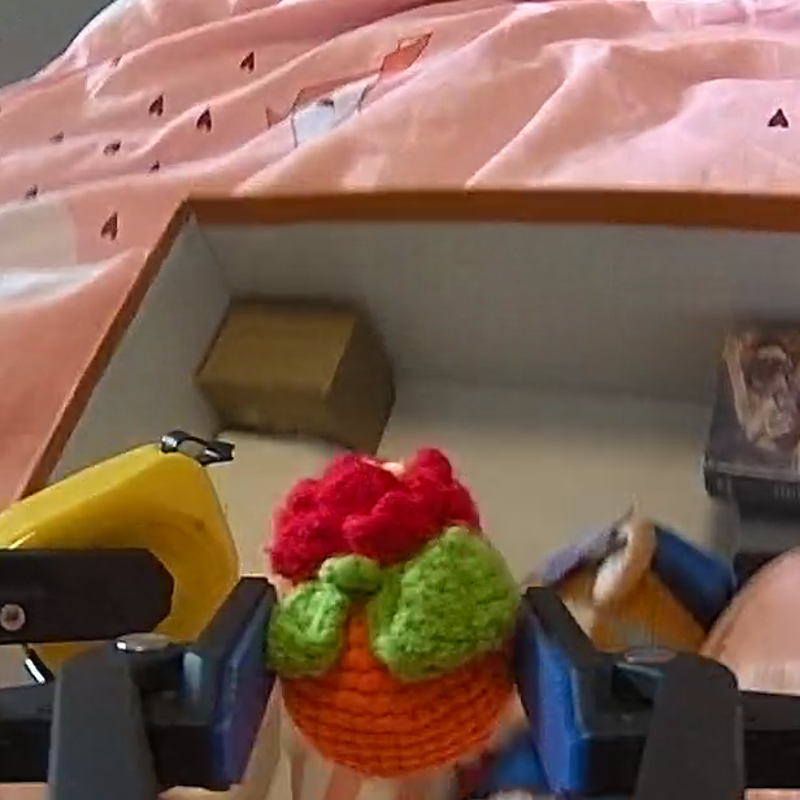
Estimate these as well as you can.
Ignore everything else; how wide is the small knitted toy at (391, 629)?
3.2 cm.

